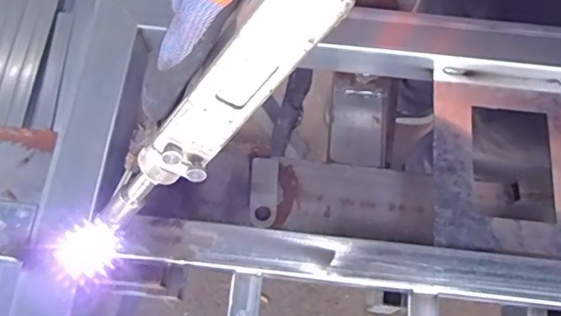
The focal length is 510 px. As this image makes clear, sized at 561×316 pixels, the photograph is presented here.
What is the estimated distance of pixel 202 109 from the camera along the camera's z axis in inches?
9.94

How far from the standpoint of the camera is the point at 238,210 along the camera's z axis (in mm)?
424

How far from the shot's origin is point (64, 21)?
4.235ft

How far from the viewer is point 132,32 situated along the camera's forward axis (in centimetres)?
40.8

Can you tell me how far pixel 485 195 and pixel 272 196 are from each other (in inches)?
7.18

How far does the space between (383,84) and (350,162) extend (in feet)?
0.274

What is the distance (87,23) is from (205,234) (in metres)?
1.107

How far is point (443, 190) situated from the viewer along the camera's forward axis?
0.386m

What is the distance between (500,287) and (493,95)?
15.4cm

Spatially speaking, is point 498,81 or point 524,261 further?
point 498,81

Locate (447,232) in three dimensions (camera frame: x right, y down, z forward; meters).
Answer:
(0.121, 0.055, 0.375)

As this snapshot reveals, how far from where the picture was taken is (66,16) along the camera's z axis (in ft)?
4.244

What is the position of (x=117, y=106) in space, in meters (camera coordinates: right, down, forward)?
(-0.123, -0.039, 0.384)

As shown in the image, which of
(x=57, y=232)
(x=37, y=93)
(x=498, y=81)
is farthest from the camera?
(x=37, y=93)

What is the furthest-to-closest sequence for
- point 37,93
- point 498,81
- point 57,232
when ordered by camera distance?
point 37,93 > point 498,81 > point 57,232

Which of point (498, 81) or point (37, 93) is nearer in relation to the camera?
point (498, 81)

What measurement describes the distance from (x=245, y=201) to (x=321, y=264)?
10.2 centimetres

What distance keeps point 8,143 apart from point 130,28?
0.496 ft

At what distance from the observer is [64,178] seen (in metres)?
0.359

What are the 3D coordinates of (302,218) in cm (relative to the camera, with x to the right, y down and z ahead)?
(1.9, 5.0, 42.7)

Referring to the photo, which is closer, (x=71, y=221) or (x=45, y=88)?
(x=71, y=221)

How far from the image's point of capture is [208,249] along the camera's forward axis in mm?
350

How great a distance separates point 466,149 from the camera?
0.396 meters
